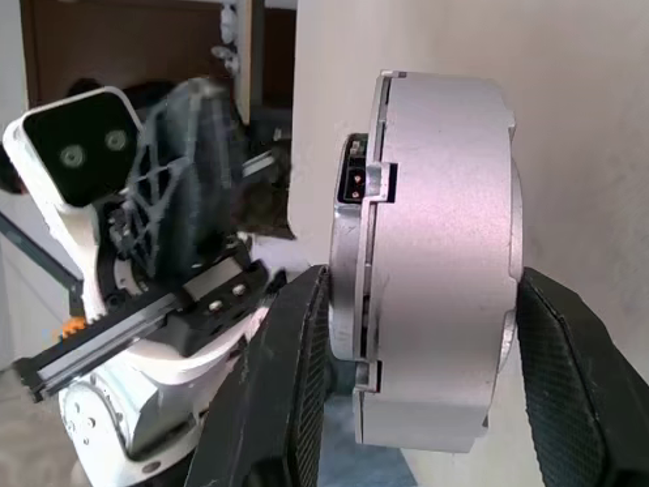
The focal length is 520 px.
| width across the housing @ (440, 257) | 3.2 centimeters |
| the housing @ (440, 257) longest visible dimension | 7.6 centimeters |
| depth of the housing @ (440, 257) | 8.5 centimeters |
